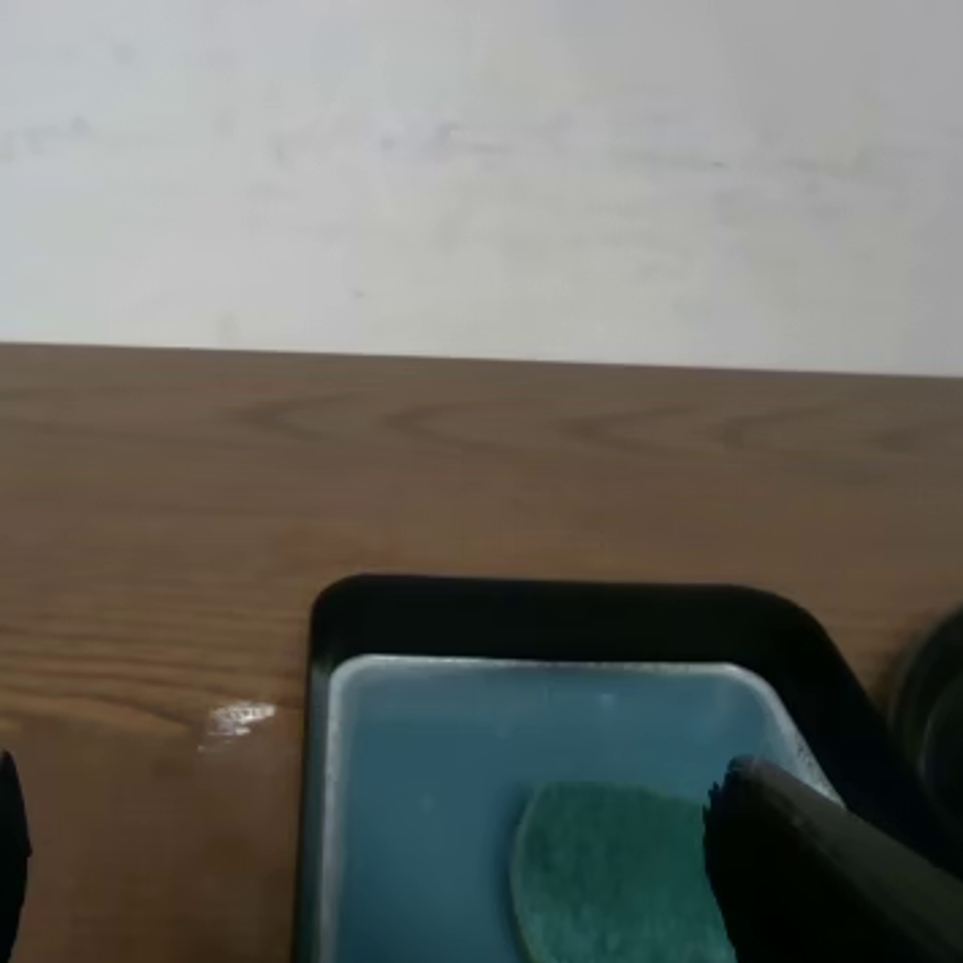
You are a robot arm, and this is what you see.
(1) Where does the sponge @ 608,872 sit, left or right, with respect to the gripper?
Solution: Right.
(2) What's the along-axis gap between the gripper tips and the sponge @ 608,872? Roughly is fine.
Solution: 10cm.
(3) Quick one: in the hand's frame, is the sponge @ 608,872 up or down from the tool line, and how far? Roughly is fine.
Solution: Down by 13cm.
